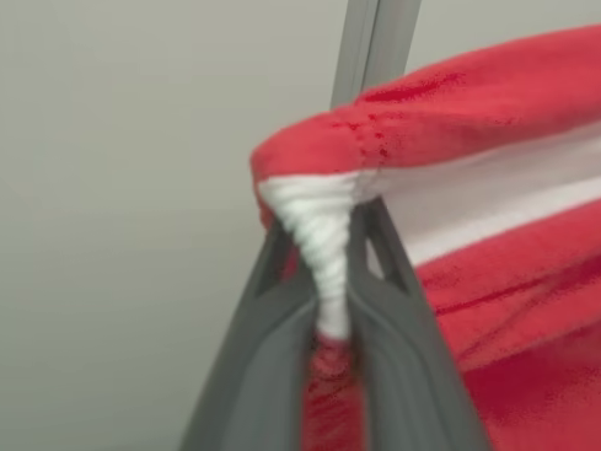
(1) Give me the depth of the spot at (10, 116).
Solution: about 44.9 centimetres
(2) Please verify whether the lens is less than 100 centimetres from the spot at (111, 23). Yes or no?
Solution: yes
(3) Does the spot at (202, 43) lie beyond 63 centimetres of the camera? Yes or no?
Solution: no
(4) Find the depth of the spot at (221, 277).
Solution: about 57.4 centimetres
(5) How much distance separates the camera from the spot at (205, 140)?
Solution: about 49.9 centimetres
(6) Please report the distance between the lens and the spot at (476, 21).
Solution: about 50.6 centimetres
